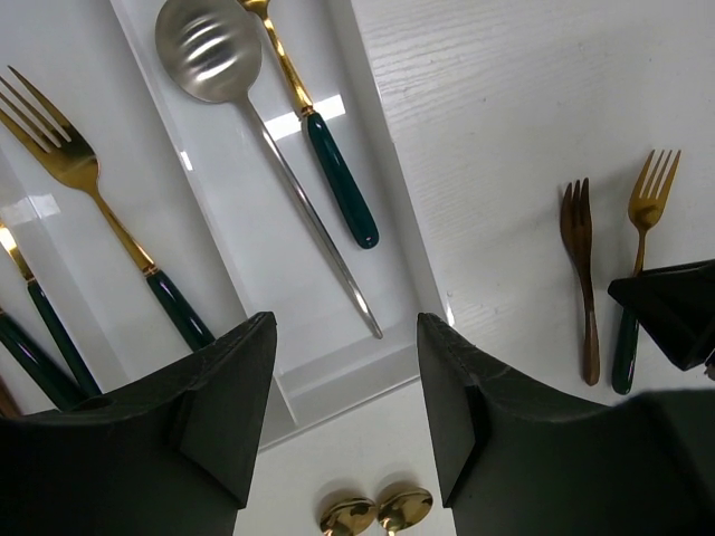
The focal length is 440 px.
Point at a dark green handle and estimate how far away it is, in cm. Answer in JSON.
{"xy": [353, 207], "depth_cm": 25.0}
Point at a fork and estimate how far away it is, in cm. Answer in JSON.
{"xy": [63, 151], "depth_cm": 21.2}
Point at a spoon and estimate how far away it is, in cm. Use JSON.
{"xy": [207, 38], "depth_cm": 20.2}
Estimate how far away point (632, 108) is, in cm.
30.3
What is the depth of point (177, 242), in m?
0.24
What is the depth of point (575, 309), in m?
0.33
